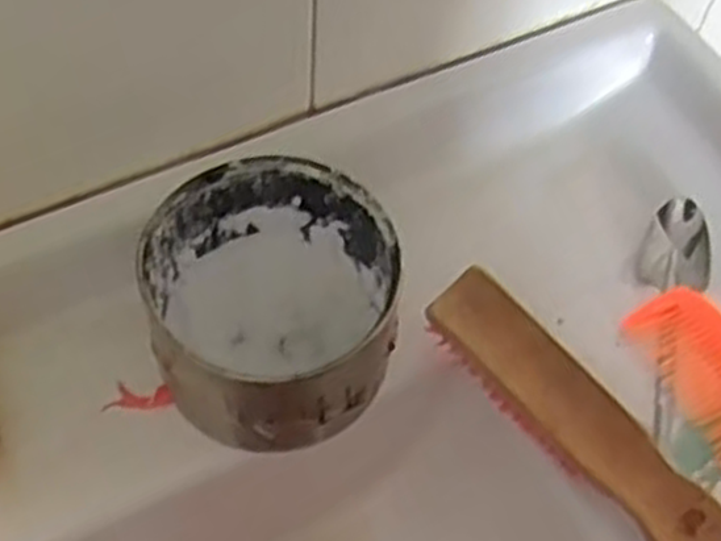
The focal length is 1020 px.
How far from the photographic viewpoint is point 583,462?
1.351 ft

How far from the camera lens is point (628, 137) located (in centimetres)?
51.2

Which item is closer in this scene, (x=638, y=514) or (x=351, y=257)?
(x=638, y=514)

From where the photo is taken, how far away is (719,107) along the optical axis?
19.52 inches

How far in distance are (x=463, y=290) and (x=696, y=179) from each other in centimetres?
14.4

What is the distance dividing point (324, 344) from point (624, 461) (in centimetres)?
13.4

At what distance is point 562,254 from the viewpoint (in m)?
0.492

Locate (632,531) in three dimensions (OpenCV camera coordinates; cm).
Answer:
(11.0, 10.6, 41.7)

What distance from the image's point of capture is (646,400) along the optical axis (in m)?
0.456

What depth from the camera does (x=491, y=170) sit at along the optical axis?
49.8 cm

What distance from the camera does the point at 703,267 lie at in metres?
0.482

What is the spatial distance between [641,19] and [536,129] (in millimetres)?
75

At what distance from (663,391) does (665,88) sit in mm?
153

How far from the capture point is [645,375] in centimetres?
46.0

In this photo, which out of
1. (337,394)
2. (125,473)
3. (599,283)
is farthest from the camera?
(599,283)

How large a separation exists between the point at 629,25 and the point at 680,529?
24.7cm

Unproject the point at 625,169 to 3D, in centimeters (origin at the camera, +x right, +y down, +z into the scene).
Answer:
(13.1, -5.0, 51.1)

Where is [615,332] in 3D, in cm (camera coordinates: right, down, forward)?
(11.5, 2.8, 46.7)

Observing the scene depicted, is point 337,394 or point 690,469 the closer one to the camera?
point 337,394

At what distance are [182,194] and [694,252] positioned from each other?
0.240m

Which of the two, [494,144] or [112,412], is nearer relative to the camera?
[112,412]

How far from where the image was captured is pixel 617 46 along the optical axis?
0.511m

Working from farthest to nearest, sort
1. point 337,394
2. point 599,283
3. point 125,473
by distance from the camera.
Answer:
point 599,283, point 125,473, point 337,394
